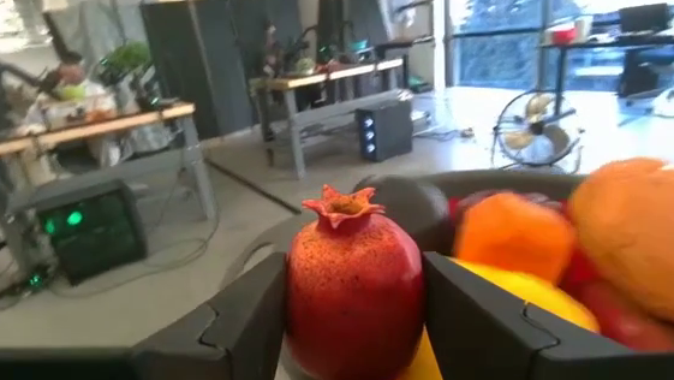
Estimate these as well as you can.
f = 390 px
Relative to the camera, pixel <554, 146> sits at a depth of 2942 mm.
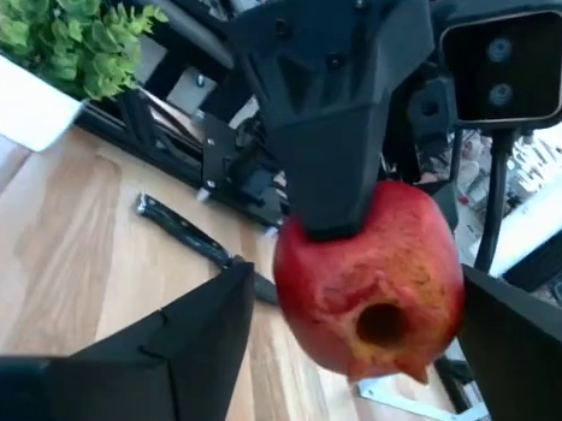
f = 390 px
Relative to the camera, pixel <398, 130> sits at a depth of 156 mm.
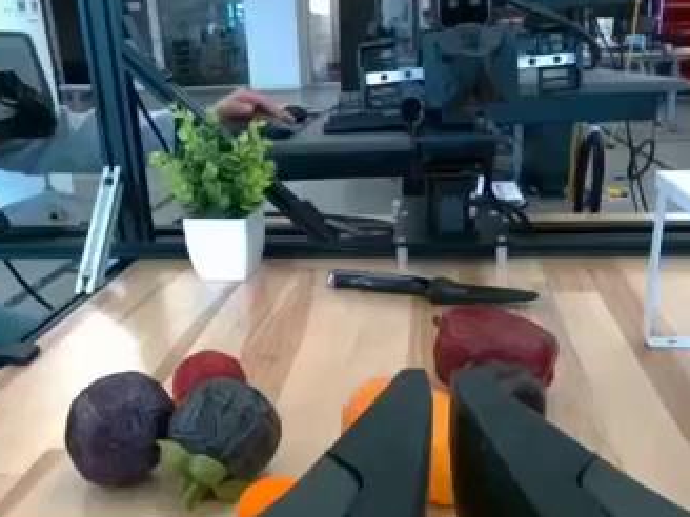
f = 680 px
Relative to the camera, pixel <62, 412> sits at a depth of 473 mm.
